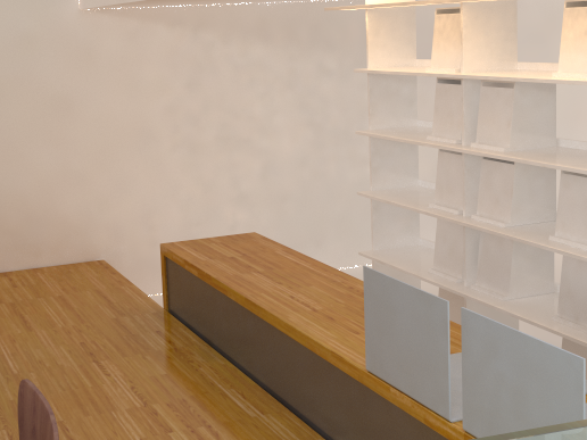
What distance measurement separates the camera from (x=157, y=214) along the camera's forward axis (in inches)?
251

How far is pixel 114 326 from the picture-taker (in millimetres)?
4846

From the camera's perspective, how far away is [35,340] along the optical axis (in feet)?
15.3

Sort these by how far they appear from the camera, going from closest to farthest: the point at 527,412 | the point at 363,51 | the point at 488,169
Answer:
the point at 527,412 < the point at 488,169 < the point at 363,51

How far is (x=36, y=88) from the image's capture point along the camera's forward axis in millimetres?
5910

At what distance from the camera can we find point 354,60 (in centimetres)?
677

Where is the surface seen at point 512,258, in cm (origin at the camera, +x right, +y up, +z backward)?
(95, -17, -449)

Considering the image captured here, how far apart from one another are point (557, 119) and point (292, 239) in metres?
2.26

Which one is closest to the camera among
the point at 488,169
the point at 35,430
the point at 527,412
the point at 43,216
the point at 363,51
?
the point at 35,430

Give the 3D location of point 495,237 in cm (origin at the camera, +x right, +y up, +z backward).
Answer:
(90, -7, -460)

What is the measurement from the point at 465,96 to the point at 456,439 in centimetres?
220

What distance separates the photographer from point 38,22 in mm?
5850

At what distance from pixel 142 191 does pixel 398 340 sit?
3.60 meters

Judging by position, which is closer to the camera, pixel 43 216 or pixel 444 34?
pixel 444 34

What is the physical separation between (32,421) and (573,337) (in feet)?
8.24

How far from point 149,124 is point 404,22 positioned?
70.0 inches

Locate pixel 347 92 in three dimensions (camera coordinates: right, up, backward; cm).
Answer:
(36, 86, -679)

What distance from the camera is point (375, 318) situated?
10.1 ft

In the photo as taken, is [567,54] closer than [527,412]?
No

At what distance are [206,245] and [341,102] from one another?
6.97ft

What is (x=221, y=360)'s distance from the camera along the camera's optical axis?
4323 millimetres

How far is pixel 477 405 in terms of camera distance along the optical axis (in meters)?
2.63
